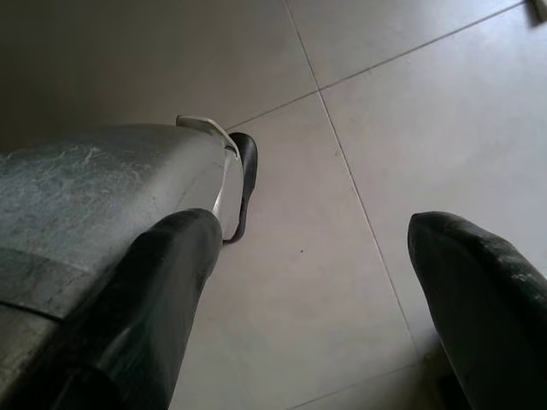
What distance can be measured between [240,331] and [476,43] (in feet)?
2.196

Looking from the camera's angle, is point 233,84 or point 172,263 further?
point 233,84

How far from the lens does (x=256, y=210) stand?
63.3 cm

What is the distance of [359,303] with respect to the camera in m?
0.677

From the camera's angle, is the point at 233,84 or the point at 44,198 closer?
the point at 44,198

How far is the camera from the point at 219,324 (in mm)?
678

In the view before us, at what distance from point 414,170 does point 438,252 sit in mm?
579

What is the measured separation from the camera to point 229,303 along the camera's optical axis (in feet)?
2.212

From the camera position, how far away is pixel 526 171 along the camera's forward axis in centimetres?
61.5

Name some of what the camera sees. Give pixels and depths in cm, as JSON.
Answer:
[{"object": "pale tiled floor", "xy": [402, 145], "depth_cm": 60.7}]

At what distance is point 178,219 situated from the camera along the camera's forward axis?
8.2 cm

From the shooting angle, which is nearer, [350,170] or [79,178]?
[79,178]

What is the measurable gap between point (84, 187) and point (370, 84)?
0.564 m

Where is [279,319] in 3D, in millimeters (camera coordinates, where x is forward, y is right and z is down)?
(685, 12, 235)

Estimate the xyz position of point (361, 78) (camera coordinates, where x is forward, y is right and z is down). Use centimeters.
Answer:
(58.2, 15.0, -20.6)

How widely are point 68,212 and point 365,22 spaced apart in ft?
1.940

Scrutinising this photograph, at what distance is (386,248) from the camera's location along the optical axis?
65.0 centimetres

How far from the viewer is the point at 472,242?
7.2cm
